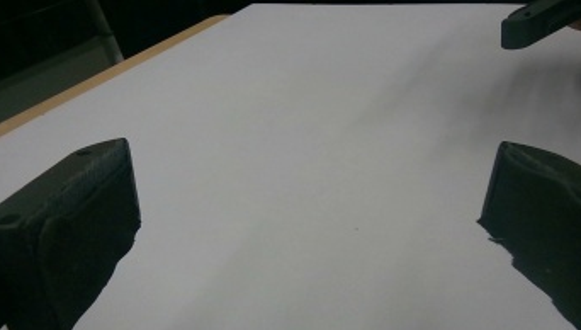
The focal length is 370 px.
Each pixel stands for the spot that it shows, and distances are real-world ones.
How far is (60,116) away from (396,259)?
0.390 m

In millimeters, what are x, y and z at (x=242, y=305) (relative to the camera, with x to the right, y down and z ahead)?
(-25, 71, 186)

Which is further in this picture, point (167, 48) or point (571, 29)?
point (167, 48)

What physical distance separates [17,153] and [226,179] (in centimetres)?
23.1

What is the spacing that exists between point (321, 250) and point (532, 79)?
0.842 feet

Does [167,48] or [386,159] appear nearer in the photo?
[386,159]

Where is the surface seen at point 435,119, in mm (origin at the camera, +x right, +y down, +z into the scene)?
(115, -36, 294)

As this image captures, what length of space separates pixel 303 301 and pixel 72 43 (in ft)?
6.867

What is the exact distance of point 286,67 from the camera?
417 mm

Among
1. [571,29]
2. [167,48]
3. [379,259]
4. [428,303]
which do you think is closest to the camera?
[428,303]

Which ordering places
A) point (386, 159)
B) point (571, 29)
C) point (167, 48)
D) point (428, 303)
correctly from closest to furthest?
point (428, 303)
point (386, 159)
point (571, 29)
point (167, 48)

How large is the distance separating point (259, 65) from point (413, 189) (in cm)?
26.5

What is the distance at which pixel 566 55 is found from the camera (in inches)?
13.72

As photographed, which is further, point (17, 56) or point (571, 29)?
point (17, 56)

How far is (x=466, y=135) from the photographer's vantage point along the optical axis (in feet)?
0.894

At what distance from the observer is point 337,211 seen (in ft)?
0.751

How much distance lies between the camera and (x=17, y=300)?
61 mm

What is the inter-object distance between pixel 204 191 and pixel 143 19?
2355 millimetres

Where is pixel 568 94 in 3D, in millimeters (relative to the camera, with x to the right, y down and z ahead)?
(221, -56, 296)

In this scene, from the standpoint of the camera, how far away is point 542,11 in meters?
0.206

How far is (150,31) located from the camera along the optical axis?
2.319 metres

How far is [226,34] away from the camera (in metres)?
0.546

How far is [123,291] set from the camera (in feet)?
0.662
